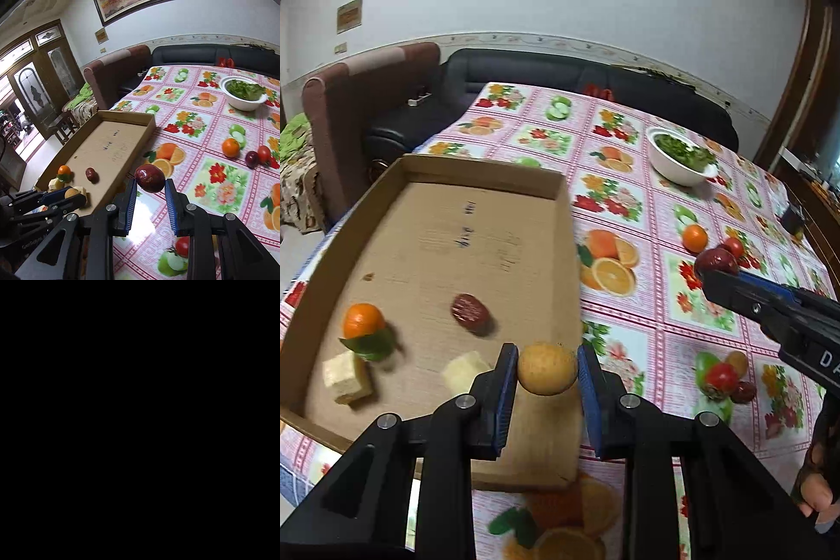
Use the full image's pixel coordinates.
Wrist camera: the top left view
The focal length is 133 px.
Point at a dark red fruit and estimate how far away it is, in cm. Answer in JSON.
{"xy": [150, 177], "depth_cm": 11.4}
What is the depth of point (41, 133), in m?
2.214
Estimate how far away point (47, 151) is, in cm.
197.7
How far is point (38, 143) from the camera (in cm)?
242.3
